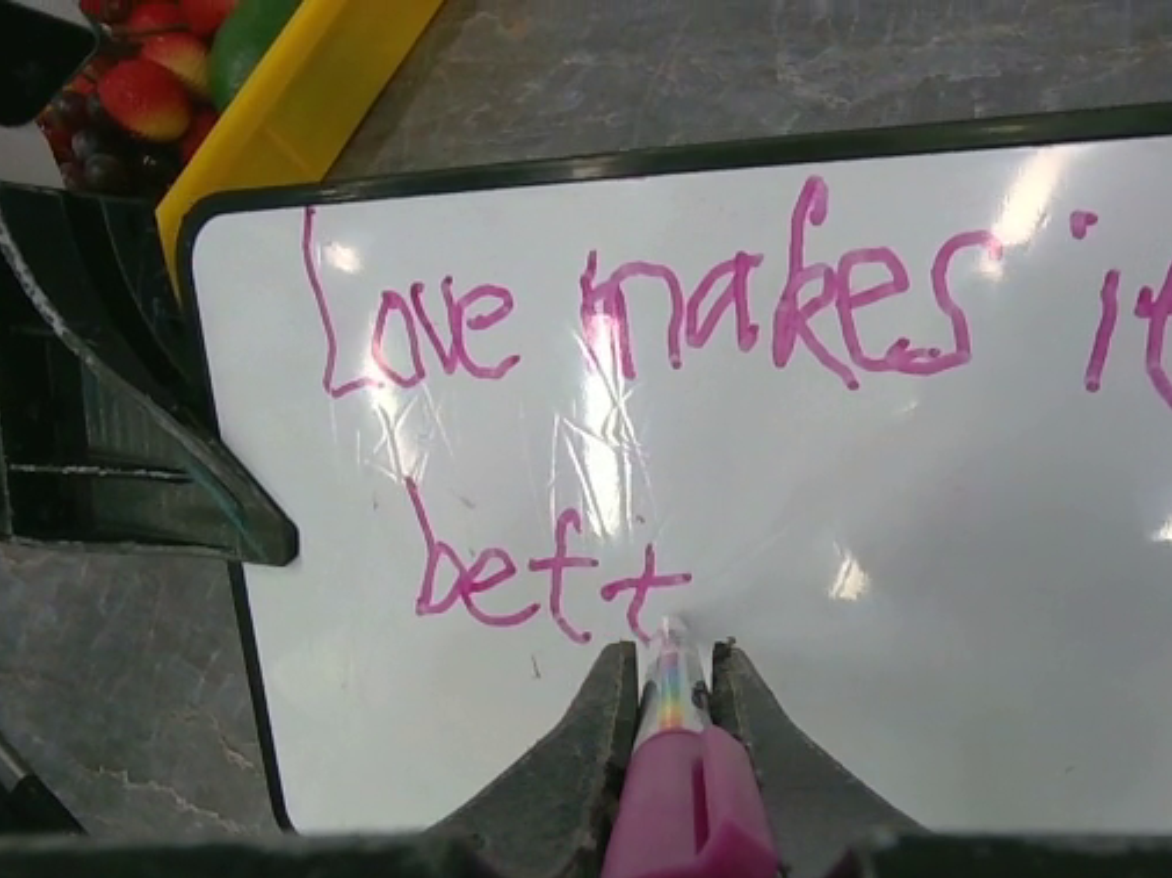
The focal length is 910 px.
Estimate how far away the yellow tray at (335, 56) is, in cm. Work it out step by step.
Real size ≈ 6.0 cm
Edge pixels: (240, 91), (335, 158)
Apparent size = √((335 - 240)² + (158 - 91)²) = 116 px
Depth = focal length · real size / apparent size = 910 · 6.0 / 116 = 47.1 cm
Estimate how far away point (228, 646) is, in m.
0.390
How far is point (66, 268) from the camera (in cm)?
25.3
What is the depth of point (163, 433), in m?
0.261
